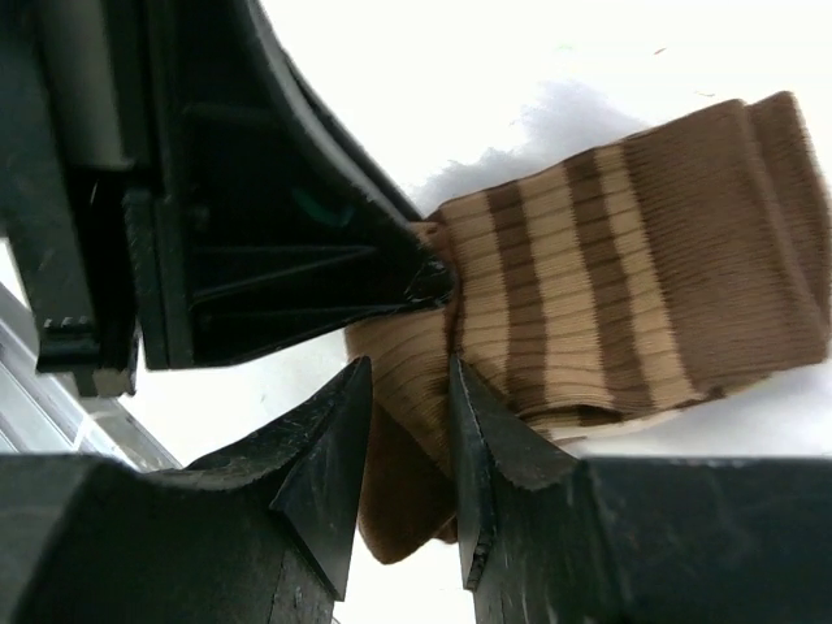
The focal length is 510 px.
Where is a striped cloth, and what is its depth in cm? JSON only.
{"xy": [642, 278], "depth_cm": 13.5}
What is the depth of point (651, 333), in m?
0.131
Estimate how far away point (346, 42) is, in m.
0.205
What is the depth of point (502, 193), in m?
0.157
